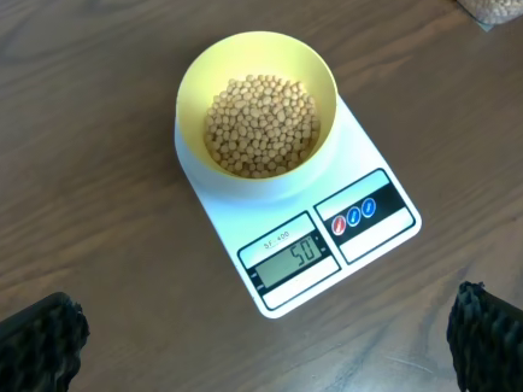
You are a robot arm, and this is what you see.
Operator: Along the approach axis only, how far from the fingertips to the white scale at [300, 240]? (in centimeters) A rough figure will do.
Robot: Approx. 19 centimeters
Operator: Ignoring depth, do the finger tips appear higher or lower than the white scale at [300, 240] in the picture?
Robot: Lower
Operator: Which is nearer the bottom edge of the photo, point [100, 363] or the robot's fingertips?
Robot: Point [100, 363]
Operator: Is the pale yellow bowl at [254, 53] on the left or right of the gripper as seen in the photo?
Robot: Left
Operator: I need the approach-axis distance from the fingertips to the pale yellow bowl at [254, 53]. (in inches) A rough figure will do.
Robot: Approx. 10 inches
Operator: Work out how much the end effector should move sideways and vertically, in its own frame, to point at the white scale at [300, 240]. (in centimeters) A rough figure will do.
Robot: Right by 3 centimeters and down by 12 centimeters
